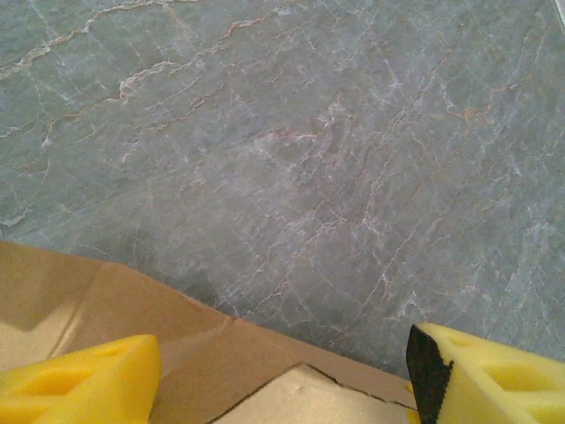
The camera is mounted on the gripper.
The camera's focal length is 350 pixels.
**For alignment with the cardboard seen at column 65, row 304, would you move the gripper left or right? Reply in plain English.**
For alignment with the cardboard seen at column 65, row 304, the direction of travel is left.

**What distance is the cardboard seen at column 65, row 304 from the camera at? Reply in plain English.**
The distance between the lens and the cardboard seen at column 65, row 304 is 6.7 inches.

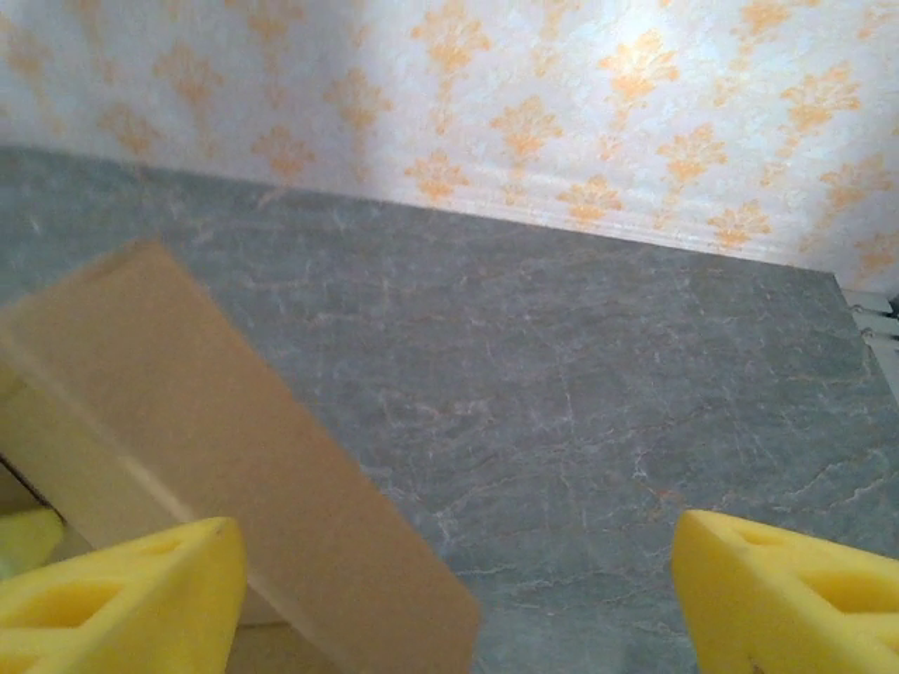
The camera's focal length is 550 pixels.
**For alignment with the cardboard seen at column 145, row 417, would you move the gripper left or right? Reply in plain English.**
For alignment with the cardboard seen at column 145, row 417, the direction of travel is left.

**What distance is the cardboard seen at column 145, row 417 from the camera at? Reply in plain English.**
The distance between the lens and the cardboard seen at column 145, row 417 is 4.5 inches.

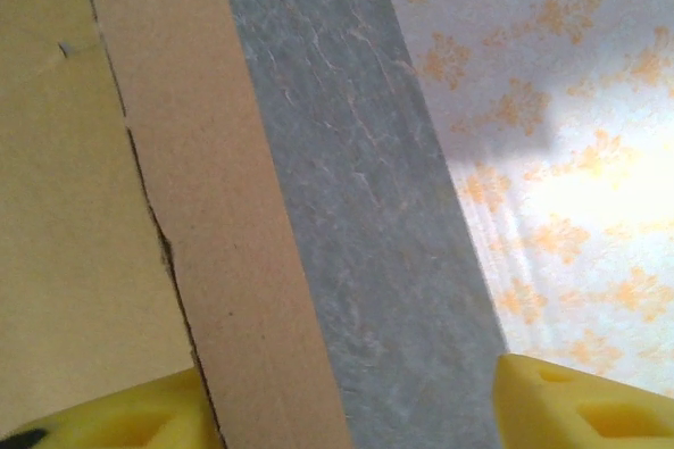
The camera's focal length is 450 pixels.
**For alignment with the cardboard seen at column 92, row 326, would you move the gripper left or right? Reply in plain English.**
For alignment with the cardboard seen at column 92, row 326, the direction of travel is left.

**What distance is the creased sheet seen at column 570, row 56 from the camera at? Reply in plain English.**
The distance between the lens and the creased sheet seen at column 570, row 56 is 15.8 inches.

